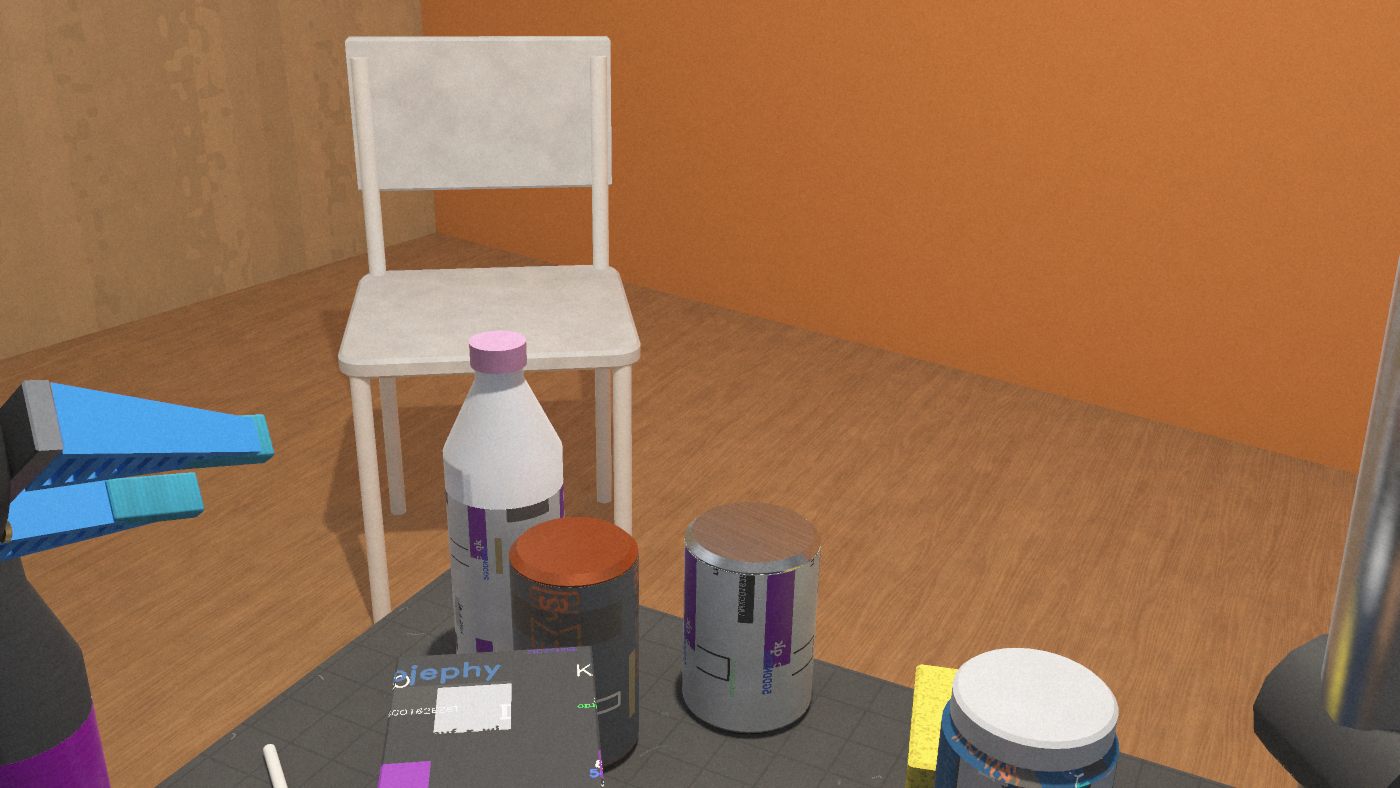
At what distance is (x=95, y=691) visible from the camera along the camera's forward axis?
1851 mm

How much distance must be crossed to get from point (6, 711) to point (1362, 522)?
531mm

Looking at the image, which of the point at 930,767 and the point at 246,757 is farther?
the point at 246,757

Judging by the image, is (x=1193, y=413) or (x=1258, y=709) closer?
(x=1258, y=709)

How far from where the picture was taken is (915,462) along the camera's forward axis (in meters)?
2.581

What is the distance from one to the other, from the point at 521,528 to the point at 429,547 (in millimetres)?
1611

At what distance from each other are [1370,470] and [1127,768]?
0.263 meters

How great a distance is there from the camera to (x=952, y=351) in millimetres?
3038

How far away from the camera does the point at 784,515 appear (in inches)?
27.88

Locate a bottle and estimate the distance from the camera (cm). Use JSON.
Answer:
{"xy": [496, 487], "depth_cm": 67.4}

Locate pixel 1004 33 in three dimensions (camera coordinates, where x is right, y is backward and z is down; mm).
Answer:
(648, -2719, -768)

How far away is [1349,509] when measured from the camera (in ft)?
7.974

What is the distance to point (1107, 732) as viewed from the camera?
1.671 ft

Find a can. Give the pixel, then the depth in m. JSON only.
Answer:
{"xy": [584, 606], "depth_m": 0.629}

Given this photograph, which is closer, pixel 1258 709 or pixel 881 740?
pixel 1258 709

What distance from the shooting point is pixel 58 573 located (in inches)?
84.29

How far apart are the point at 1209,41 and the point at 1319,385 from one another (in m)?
0.718

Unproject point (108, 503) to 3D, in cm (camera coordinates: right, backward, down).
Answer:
(-15.9, -34.4, 2.9)

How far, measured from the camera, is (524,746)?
0.393 metres
